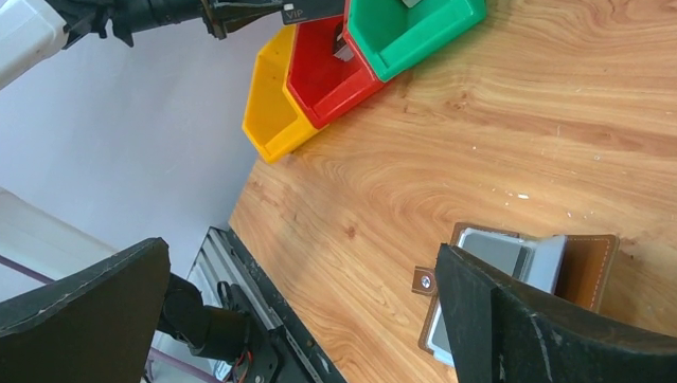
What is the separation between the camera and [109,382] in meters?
0.105

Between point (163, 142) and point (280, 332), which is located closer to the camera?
point (280, 332)

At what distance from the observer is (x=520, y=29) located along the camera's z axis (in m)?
0.391

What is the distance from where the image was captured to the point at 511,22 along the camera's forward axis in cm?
40.3

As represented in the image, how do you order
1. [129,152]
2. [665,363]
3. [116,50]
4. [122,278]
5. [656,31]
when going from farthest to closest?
1. [129,152]
2. [116,50]
3. [656,31]
4. [122,278]
5. [665,363]

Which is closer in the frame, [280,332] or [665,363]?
[665,363]

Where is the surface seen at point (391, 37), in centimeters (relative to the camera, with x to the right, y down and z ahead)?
(5.7, -16.8, 49.9)

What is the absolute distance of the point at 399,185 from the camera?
1.470 feet

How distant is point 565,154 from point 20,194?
753 mm

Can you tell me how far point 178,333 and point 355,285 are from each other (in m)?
0.217

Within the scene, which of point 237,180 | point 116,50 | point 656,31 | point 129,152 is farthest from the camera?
point 237,180

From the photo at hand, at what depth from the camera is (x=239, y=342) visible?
0.546 metres

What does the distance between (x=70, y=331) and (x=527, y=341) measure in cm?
8.8

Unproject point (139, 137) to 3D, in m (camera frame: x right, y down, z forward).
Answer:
(-0.332, -0.090, 0.740)

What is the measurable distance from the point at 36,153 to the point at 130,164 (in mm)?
138

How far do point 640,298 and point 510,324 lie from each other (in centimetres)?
20.8

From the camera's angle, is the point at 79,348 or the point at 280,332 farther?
the point at 280,332

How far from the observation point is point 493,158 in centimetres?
36.6

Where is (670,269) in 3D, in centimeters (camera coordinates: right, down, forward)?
(17.5, 4.1, 24.6)

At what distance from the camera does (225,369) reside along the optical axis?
60.0 centimetres

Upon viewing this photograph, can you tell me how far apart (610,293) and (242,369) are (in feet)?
1.395

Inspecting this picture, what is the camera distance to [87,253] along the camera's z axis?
1.521 ft

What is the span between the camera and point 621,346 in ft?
0.210
